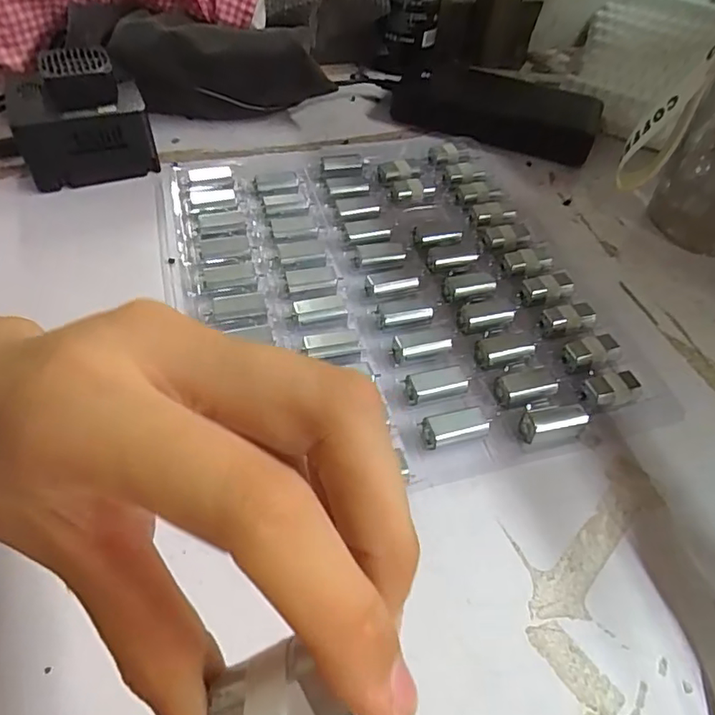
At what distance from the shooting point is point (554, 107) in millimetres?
420

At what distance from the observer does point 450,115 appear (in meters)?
0.42

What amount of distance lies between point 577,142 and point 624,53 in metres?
0.15

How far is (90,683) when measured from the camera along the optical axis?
0.18 m

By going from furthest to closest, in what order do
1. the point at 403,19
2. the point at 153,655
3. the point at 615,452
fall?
the point at 403,19 > the point at 615,452 > the point at 153,655

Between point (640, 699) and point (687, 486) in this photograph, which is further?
point (687, 486)

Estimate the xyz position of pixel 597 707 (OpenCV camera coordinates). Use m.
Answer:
(0.084, 0.122, 0.184)

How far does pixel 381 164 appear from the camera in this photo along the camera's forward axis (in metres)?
0.36

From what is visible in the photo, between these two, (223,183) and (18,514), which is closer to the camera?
(18,514)

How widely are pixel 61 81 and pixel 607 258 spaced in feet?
1.17

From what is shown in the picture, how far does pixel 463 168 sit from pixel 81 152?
249 millimetres

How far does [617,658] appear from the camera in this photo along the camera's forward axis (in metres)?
0.19

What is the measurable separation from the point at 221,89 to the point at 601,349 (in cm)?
31.1

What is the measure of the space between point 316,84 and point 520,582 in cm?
35.0

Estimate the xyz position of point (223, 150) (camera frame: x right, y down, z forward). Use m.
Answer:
(-0.098, -0.150, 0.383)

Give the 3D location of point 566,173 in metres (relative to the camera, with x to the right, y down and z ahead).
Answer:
(0.157, -0.138, 0.395)

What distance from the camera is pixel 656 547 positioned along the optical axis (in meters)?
0.22

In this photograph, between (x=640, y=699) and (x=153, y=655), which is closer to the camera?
(x=153, y=655)

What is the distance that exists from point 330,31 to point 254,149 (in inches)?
7.14

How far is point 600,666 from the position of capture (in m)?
0.19

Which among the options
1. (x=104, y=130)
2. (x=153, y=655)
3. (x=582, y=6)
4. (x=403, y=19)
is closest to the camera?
(x=153, y=655)

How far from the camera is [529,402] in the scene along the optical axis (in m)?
0.25

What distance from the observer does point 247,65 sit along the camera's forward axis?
36.7 centimetres
